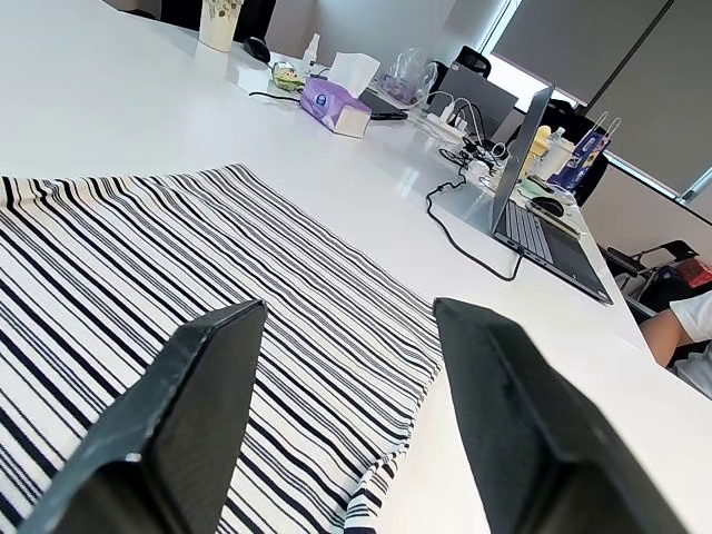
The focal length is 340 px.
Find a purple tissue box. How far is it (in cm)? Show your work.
Position in the image: (327, 100)
Edge pixels: (306, 85), (364, 130)
Size in pixels = √((364 - 306)² + (130 - 85)²) = 73 px
Actual size ≈ 14.2 cm
Depth = focal length × actual size / size in pixels = 340 × 14.2 / 73 = 66.1 cm
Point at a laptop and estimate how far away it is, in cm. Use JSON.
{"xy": [547, 245], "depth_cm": 66.6}
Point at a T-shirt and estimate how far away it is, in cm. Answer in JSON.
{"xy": [693, 312], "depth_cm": 85.6}
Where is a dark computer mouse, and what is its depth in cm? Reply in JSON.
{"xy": [256, 47], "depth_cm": 83.7}
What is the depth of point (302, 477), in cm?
17.6
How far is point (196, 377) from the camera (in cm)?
6.3
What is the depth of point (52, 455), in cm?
14.1
